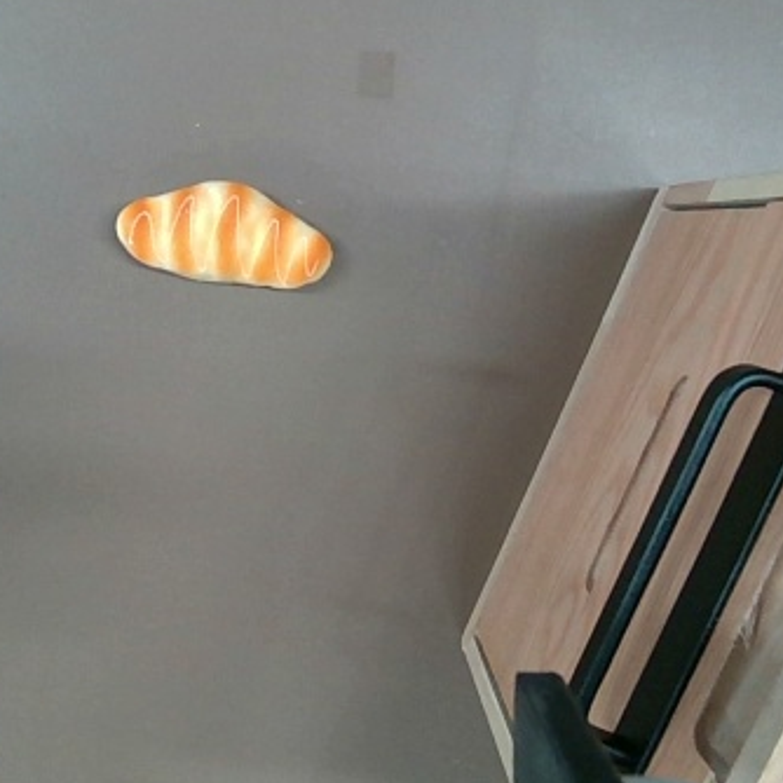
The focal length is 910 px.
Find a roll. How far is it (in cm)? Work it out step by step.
Location: (226, 237)
Opposite edges: (116, 221), (330, 242)
Apparent size = sqrt((330 - 116)^2 + (242 - 221)^2) = 215 px
Physical size ≈ 13.4 cm
Depth = focal length * physical size / apparent size = 910 * 13.4 / 215 = 56.7 cm
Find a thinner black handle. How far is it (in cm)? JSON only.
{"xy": [652, 533], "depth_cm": 37.2}
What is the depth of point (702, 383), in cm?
43.4
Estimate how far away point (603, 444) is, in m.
0.521
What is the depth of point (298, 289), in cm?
59.8
